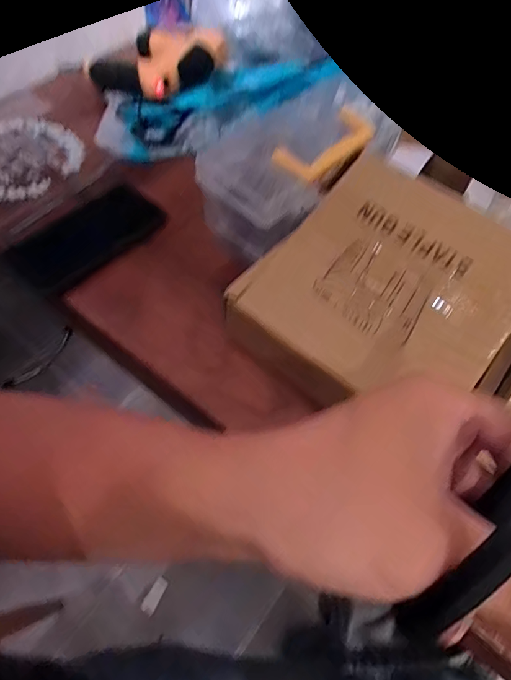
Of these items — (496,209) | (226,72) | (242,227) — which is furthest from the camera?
(226,72)

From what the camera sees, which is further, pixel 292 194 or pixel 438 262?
pixel 292 194

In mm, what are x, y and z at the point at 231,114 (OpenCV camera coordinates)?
(-31, -297, 543)

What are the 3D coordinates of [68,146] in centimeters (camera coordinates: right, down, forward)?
(-25.3, -26.2, 55.9)

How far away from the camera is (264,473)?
0.494 ft

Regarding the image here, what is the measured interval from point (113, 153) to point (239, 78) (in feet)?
0.818

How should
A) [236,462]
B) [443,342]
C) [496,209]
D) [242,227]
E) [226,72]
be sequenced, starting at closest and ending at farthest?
1. [236,462]
2. [443,342]
3. [242,227]
4. [496,209]
5. [226,72]

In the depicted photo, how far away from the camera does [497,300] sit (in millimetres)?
301

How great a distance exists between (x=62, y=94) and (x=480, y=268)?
0.611m

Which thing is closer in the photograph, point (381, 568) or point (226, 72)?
point (381, 568)

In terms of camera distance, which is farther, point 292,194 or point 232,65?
point 232,65

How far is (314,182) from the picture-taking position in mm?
382

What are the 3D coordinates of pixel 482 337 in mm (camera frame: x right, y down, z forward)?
(161, -2, 293)

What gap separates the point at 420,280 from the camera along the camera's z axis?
1.052 ft

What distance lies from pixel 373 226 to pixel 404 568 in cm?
27.3

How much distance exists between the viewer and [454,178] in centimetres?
46.4

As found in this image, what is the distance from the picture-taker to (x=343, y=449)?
149mm

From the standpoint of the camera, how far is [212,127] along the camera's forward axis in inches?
20.93

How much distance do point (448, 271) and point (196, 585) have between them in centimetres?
87.8

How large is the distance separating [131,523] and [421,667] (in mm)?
348

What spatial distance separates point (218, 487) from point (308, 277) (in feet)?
0.698

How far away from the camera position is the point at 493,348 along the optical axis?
29.1cm

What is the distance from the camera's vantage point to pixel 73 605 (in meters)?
0.930
